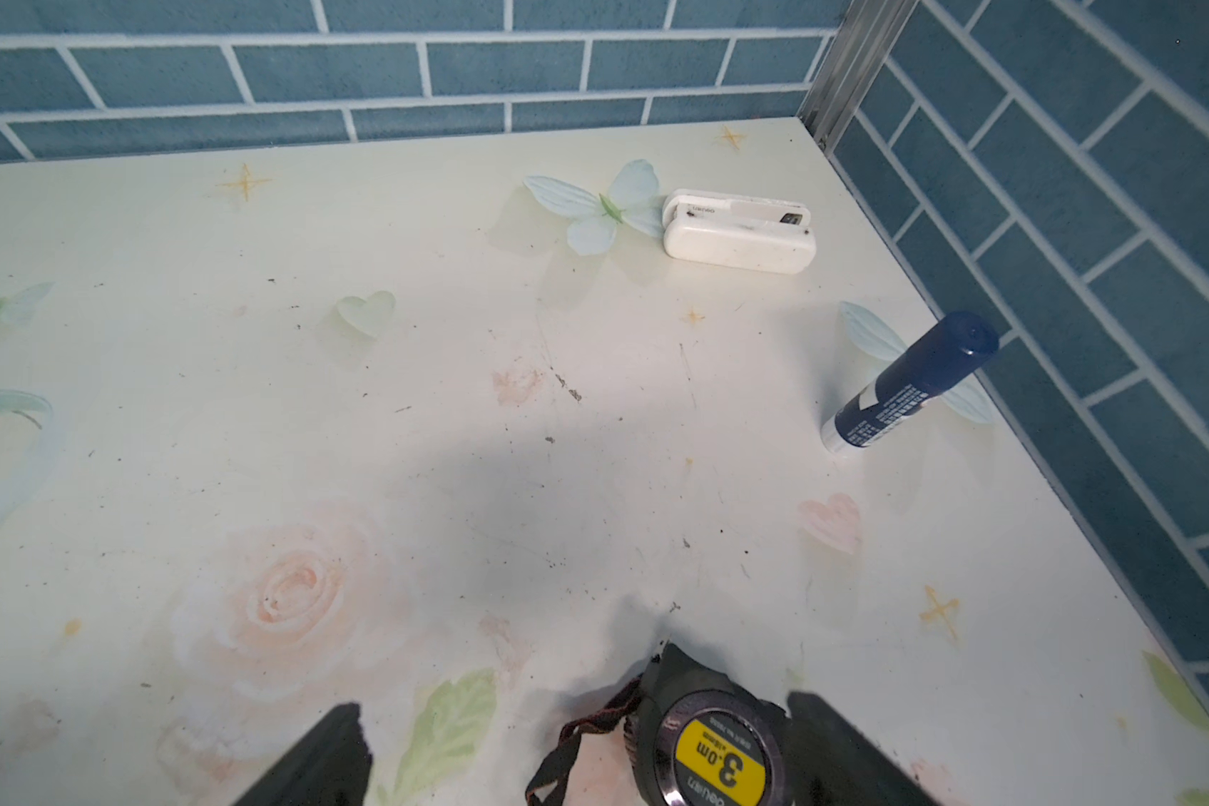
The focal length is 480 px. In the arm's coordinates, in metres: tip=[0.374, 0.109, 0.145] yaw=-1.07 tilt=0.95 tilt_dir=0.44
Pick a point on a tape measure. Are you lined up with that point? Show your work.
Tape measure: pixel (702, 732)
Where the gripper would land if it went straight down: (538, 718)
Error right in the image ≈ 0.062 m
Error up in the image ≈ -0.003 m
Image right, in the arm's axes = (cos(yaw), sin(yaw)) = (cos(-1.07), sin(-1.07)) = (0.480, -0.877)
Image up, in the arm's axes = (-sin(yaw), cos(yaw)) = (0.877, 0.480)
Move = error right × image right + error up × image up = 0.062 × (0.480, -0.877) + (-0.003) × (0.877, 0.480) = (0.027, -0.056) m
Target = tip + move = (0.374, 0.109) + (0.027, -0.056) = (0.401, 0.053) m
Distance to move = √(0.027² + (-0.056)²) = 0.062 m
Lined up (within 0.02 m)? 0.062 ≥ 0.02, so no
